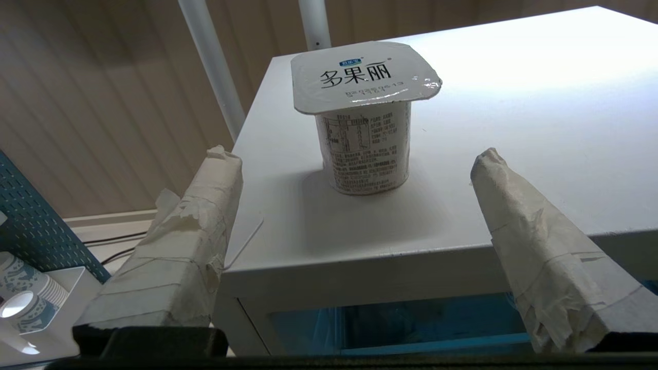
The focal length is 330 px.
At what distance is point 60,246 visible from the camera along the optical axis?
668 mm

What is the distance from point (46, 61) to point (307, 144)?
30.54 inches

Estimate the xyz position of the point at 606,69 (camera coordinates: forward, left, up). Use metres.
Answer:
(0.237, -0.200, 0.085)

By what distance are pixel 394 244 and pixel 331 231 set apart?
0.100ft

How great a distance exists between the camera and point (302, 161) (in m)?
0.207

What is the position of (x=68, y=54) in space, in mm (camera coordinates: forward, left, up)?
(680, 536, 273)

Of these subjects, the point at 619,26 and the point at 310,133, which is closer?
the point at 310,133

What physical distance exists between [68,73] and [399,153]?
0.835 metres

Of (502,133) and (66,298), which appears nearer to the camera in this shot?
(502,133)

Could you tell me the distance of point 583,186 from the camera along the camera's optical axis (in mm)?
156

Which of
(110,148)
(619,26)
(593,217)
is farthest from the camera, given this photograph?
(110,148)

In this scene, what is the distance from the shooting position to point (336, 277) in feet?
0.495

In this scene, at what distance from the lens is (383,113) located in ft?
0.461

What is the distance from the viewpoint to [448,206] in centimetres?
15.9

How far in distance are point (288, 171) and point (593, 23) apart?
32.1cm

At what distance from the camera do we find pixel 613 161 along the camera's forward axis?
16.6 cm

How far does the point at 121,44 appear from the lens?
665mm

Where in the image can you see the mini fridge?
(514, 128)
